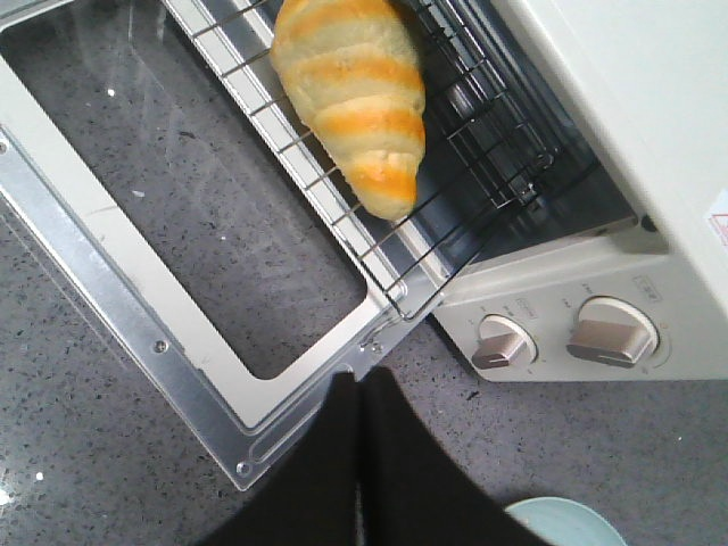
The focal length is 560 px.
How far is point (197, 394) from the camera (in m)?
0.280
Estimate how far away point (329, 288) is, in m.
0.362
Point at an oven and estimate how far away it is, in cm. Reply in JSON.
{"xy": [562, 241], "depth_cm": 27.9}
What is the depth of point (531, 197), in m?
0.368
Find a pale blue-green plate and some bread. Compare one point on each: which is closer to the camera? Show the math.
Pale blue-green plate: pixel (562, 522), depth ≈ 39.7 cm
Bread: pixel (345, 57), depth ≈ 26.3 cm
Depths: 26.3 < 39.7
Closer: bread
